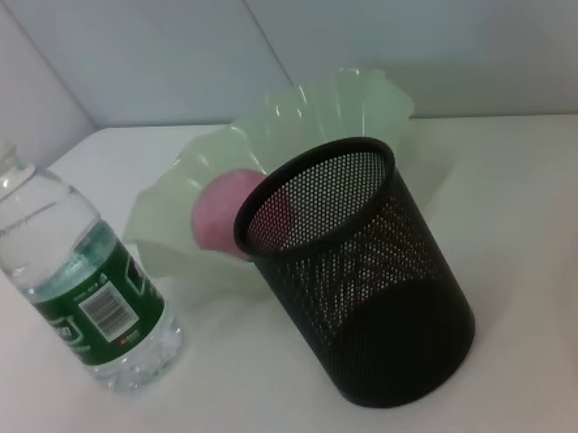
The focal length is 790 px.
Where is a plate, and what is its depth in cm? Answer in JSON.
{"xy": [322, 115], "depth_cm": 60.1}
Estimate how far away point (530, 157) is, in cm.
49.3
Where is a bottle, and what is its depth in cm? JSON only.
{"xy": [67, 271], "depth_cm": 43.8}
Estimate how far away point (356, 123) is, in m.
0.576
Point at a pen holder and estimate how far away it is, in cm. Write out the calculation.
Pixel: (367, 291)
Edge pixels: (289, 162), (444, 383)
Size in pixels = sqrt((444 - 289)**2 + (383 - 162)**2) = 270 px
True size ~ 12.8 cm
Depth = focal length * true size / size in pixels = 790 * 12.8 / 270 = 37.5 cm
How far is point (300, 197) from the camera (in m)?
0.397
